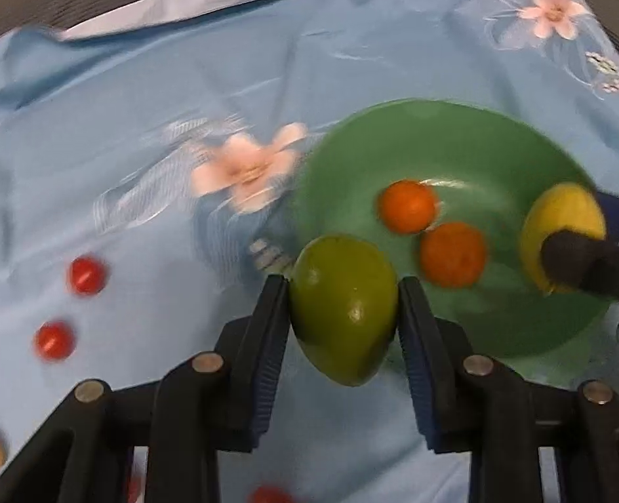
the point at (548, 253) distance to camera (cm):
11.2
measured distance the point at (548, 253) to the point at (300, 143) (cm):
23.6
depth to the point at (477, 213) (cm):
30.0
